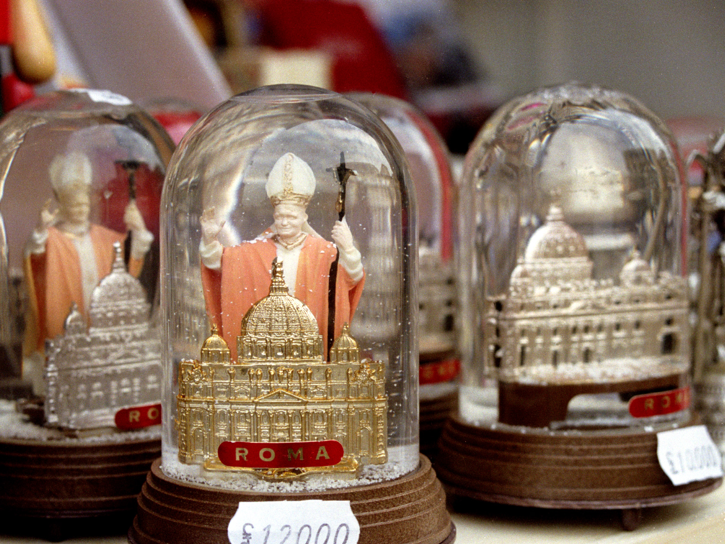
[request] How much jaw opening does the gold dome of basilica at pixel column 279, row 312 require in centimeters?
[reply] about 1.3 centimetres
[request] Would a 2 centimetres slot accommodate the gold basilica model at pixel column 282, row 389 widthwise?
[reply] no
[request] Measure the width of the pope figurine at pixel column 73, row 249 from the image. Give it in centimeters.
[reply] about 2.5 centimetres
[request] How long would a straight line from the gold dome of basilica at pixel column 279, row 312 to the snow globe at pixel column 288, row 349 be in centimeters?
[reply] about 0.7 centimetres
